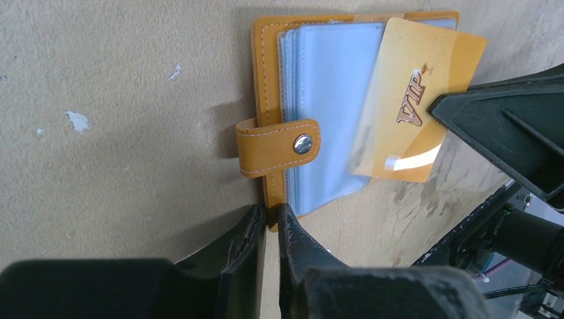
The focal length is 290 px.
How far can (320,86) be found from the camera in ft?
0.42

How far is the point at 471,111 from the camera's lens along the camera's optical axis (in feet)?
0.50

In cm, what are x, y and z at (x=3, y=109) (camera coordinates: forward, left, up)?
(8.4, 8.4, 1.6)

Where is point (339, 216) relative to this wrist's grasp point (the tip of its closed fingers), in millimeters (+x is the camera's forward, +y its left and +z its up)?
(47, -44, -12)

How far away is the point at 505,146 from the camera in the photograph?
0.519 ft

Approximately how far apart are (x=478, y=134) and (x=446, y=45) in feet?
0.17

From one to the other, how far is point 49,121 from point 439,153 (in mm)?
263

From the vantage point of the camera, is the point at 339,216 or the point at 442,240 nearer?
the point at 339,216

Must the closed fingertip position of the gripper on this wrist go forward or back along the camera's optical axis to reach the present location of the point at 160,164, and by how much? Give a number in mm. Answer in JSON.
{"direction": "back", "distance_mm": 32}

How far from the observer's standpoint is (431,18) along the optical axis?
0.16 metres

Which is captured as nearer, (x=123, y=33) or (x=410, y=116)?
(x=123, y=33)

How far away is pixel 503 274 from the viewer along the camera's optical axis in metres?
0.44

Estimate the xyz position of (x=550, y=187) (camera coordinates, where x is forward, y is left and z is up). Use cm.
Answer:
(15.5, -14.5, -1.4)

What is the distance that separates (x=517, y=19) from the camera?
0.817 feet

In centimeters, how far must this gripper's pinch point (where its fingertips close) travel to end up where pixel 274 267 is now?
4.8

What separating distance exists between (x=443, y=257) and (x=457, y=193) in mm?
81

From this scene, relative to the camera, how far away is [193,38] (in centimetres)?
10.7

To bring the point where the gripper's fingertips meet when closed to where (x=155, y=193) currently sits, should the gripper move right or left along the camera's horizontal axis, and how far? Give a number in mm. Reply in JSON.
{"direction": "left", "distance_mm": 47}

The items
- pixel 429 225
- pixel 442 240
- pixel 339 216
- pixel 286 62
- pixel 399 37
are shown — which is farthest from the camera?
pixel 442 240

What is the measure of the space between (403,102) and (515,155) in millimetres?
71

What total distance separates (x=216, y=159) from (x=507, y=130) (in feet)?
0.51

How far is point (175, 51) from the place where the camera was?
105mm

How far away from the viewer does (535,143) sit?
0.512 ft

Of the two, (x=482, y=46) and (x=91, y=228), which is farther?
(x=482, y=46)

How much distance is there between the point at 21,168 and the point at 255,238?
0.08 metres

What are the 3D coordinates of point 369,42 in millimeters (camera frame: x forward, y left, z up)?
(137, -40, 58)

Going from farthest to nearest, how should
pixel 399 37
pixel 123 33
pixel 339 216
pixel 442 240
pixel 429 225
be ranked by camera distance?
pixel 442 240 → pixel 429 225 → pixel 339 216 → pixel 399 37 → pixel 123 33
